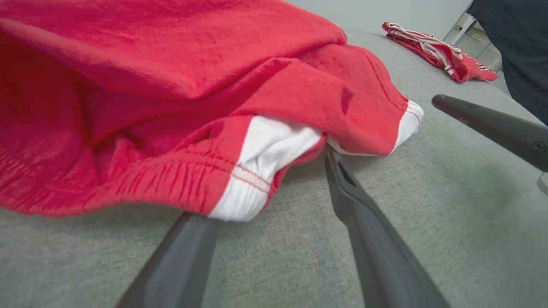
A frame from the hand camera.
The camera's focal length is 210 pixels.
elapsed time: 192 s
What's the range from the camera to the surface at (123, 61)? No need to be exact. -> 80 mm
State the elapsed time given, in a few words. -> 192 s
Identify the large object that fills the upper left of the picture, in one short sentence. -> It is a red piece of clothing with white trim.
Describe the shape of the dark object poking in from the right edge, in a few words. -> long and narrow, rounded tip
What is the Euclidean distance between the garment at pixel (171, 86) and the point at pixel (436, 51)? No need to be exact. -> 445 mm
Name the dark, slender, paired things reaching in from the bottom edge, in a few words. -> gripper fingers
